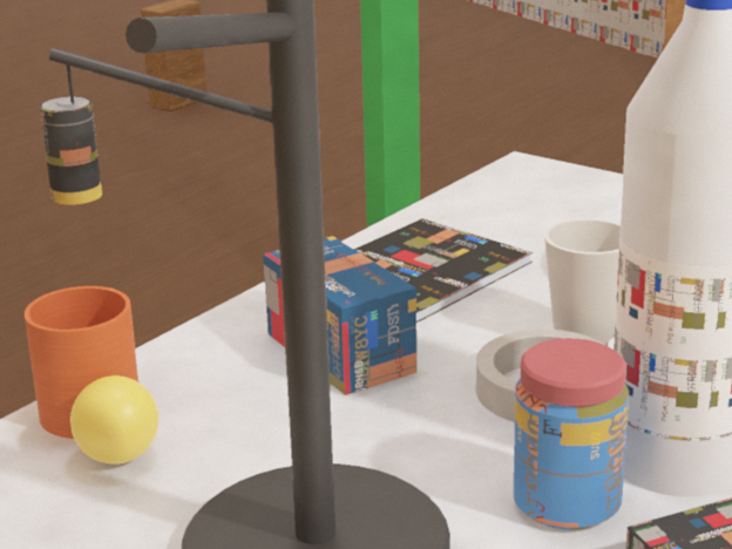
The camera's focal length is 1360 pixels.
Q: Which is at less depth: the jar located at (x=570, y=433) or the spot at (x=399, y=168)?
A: The jar located at (x=570, y=433).
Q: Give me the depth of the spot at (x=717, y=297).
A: 77.9 cm.
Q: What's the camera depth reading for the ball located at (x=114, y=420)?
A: 85.4 cm.
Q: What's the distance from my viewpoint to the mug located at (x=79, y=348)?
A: 88.9 cm.
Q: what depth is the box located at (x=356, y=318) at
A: 94.2 cm.
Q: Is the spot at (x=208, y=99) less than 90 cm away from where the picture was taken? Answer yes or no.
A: Yes.
